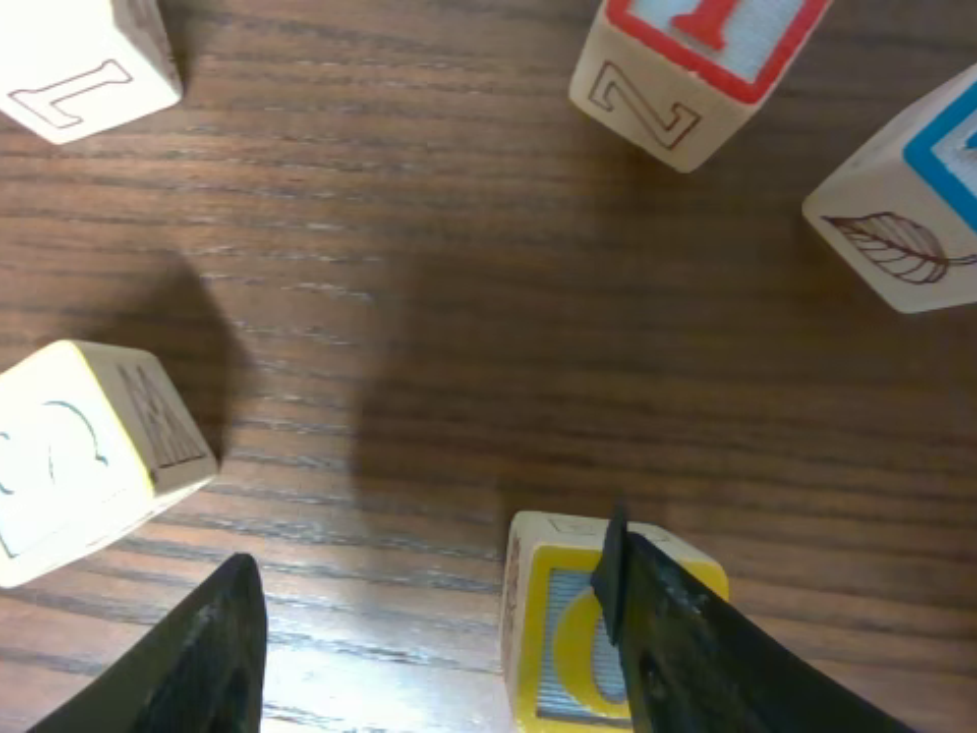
Someone faces the lens and wants the block at (68, 450). Starting from the cube at (945, 210), which way should they reach, their right or left? Answer: right
For the cube at (945, 210) to come late in a sideways sweep across the picture, which side should the sweep start on, right or left? Answer: left
If the photo is rotated 90 degrees clockwise, which ends up farther right: the cube at (945, 210) or the block at (68, 450)? Answer: the cube
